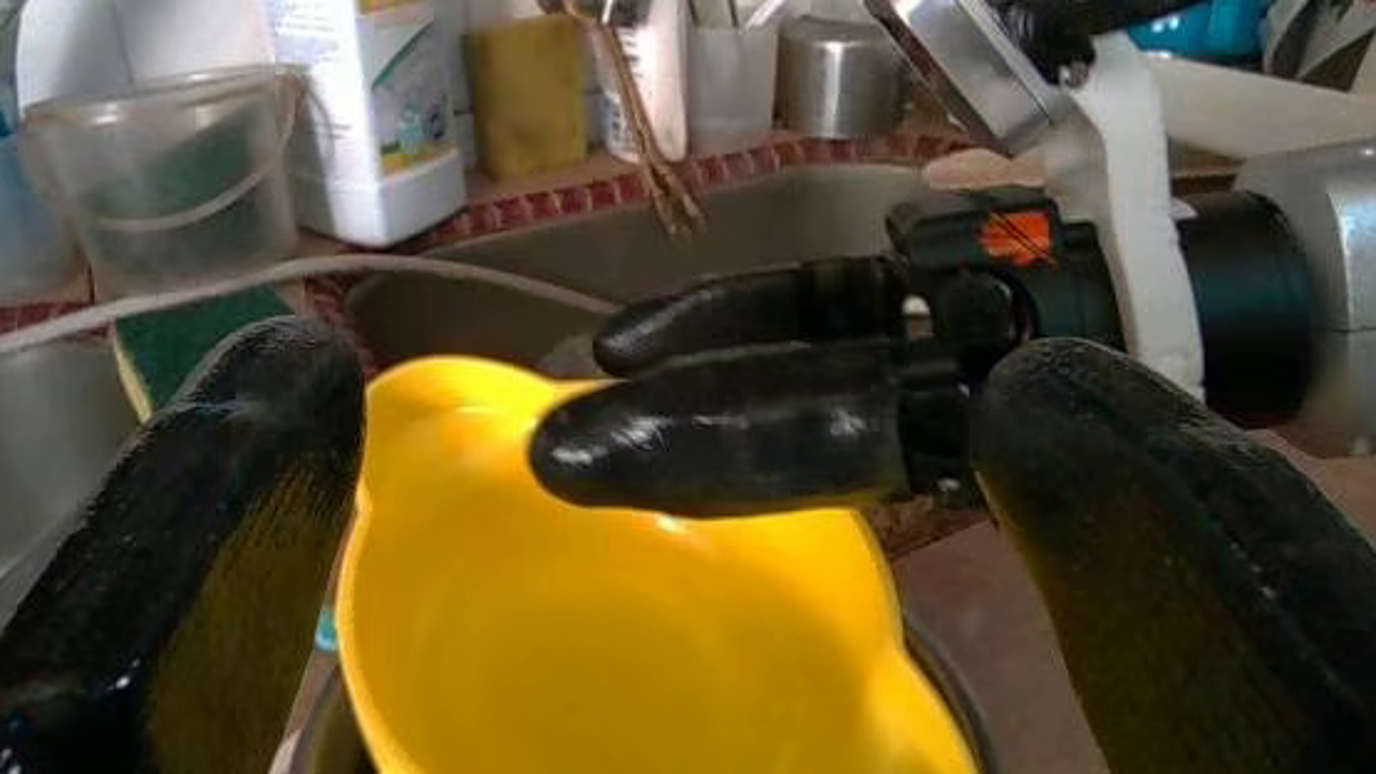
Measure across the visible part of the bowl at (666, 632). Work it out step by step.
Actual size ≈ 10.4 cm
Endpoints: (340, 632), (901, 632)
Apparent size = 901 - 340 = 561 px
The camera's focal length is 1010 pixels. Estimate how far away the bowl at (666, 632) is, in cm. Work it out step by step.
Depth = focal length * actual size / apparent size = 1010 * 10.4 / 561 = 18.7 cm
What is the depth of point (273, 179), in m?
0.474
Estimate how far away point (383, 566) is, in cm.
20.7
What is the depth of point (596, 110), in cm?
63.2
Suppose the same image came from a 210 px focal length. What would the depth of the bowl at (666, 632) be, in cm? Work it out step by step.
Depth = focal length * actual size / apparent size = 210 * 10.4 / 561 = 3.9 cm
